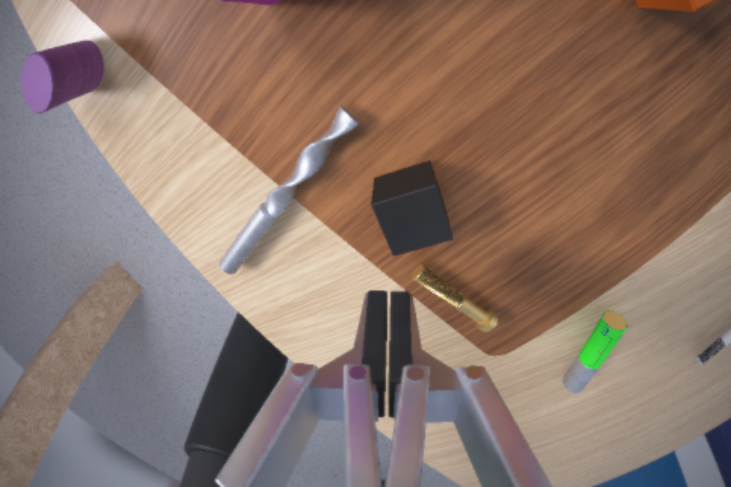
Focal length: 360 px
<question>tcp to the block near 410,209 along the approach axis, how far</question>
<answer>2.5 centimetres.</answer>
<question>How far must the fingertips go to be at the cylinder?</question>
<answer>16.1 centimetres.</answer>
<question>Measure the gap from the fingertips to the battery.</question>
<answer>15.2 centimetres.</answer>
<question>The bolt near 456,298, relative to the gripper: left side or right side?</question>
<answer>Right.</answer>
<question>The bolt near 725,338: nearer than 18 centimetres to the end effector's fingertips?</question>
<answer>No.</answer>
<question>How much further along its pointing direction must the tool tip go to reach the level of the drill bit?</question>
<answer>4.1 centimetres.</answer>
